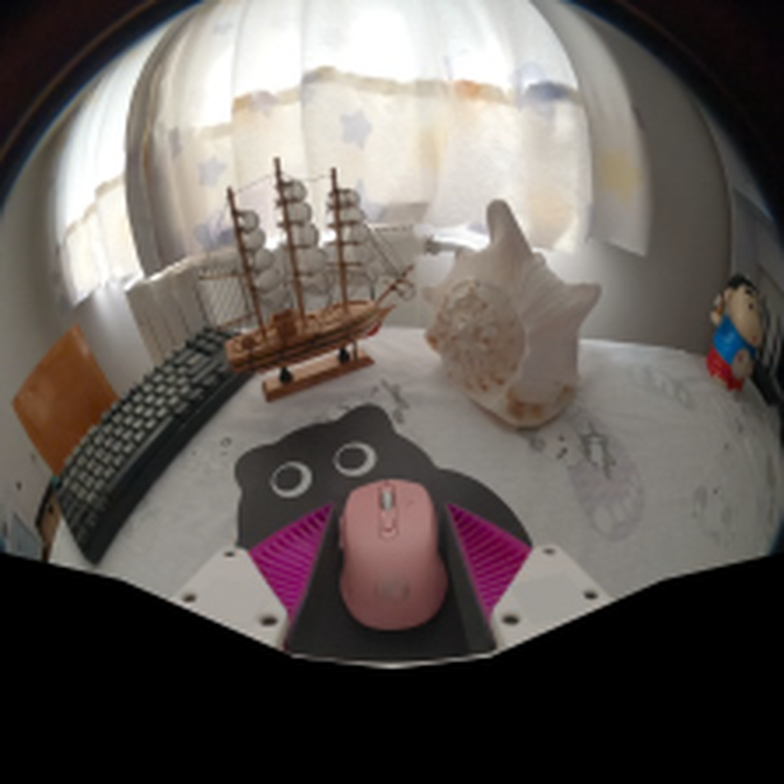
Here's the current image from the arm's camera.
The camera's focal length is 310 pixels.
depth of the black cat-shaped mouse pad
24.6 centimeters or so.
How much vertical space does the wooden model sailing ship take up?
It's 21.0 centimeters tall.
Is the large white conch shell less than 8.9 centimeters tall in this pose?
no
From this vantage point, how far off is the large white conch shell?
Maybe 26.7 centimeters.
